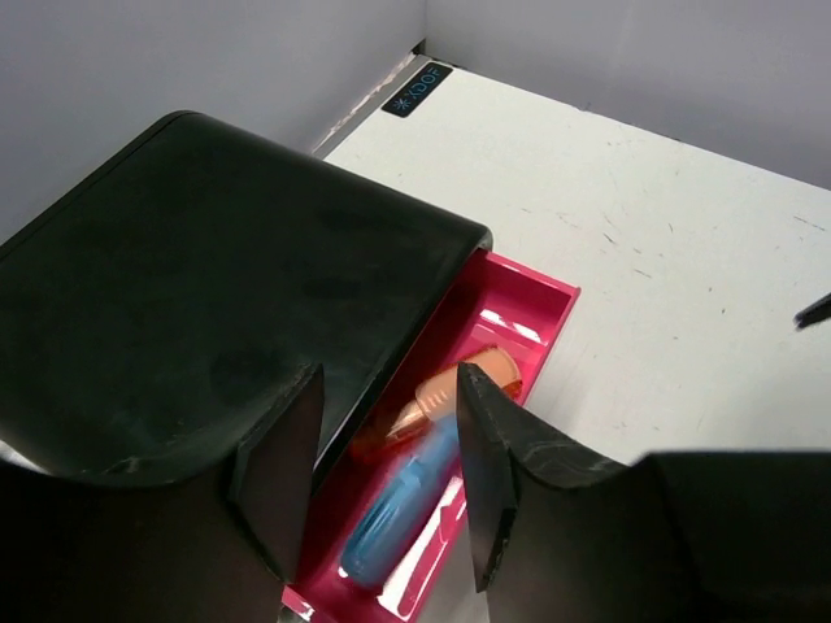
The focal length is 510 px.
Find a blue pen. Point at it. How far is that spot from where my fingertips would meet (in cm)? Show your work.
Where the fingertips would meet: at (387, 373), depth ≈ 14.9 cm
Blue pen: at (377, 545), depth ≈ 18.8 cm
Forward = object depth - fingertip depth = 18.8 - 14.9 = 3.9 cm
Right of the fingertips ≈ -0.5 cm
Down from the fingertips ≈ 6.8 cm
Distance = sqrt(forward^2 + right^2 + down^2) = sqrt(3.9^2 + (-0.5)^2 + 6.8^2) = 7.9 cm
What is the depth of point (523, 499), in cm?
6.4
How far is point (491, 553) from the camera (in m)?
0.088
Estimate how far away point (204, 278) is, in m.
0.218
